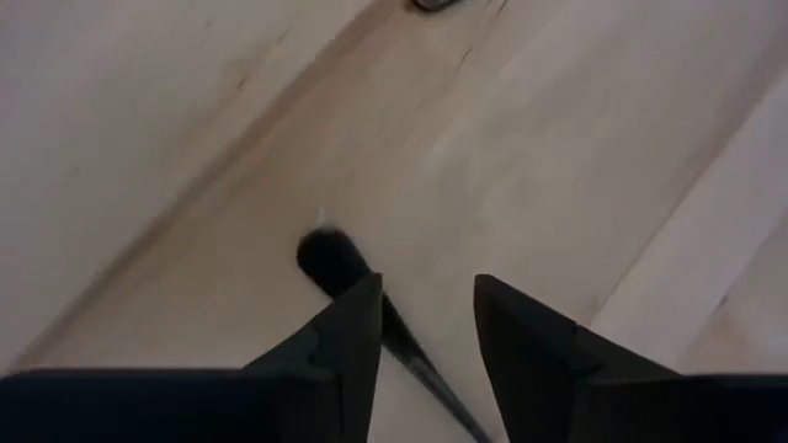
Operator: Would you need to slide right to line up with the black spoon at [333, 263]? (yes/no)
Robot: No.
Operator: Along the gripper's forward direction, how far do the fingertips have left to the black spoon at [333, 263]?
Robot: 0.013 metres.
